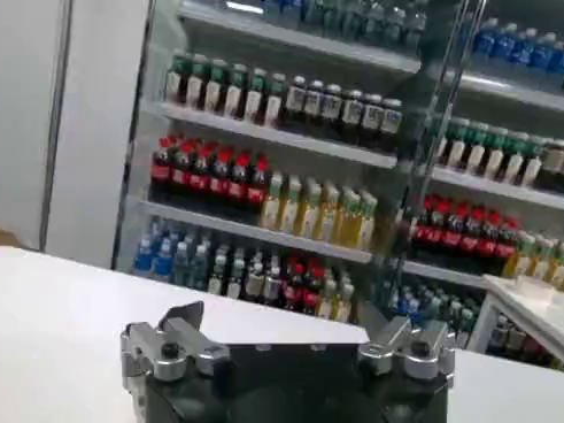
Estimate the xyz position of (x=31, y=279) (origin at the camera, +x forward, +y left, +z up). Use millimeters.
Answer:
(545, 377, -103)

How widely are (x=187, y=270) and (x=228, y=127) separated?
0.549 m

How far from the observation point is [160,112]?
51.91 inches

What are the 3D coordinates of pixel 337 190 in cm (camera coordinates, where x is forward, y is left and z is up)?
(144.5, -20.5, 8.0)

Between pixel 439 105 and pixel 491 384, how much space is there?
92.0cm

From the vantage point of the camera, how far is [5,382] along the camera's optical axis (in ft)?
1.167

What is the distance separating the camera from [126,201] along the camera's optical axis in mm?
1277

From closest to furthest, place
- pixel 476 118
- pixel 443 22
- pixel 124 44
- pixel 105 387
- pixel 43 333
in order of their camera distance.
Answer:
pixel 105 387 → pixel 43 333 → pixel 443 22 → pixel 476 118 → pixel 124 44

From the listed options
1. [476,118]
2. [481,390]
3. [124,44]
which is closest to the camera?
[481,390]

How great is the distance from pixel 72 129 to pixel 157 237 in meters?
0.886

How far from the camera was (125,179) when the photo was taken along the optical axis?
49.50 inches

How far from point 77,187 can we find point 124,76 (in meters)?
0.634

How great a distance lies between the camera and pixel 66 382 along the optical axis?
37.7 centimetres

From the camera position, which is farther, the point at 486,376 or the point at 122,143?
the point at 122,143

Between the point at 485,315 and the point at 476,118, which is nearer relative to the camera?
the point at 485,315

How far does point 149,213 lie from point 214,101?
18.39 inches

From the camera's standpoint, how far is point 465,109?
1.607 meters

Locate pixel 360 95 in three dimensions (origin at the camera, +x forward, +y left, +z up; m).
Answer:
(1.396, -0.281, 0.418)

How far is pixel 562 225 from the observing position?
1.797m

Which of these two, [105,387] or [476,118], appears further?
[476,118]

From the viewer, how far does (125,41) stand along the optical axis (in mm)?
1852

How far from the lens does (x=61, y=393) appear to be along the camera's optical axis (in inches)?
14.20

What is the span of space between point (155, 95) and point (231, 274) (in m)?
0.706
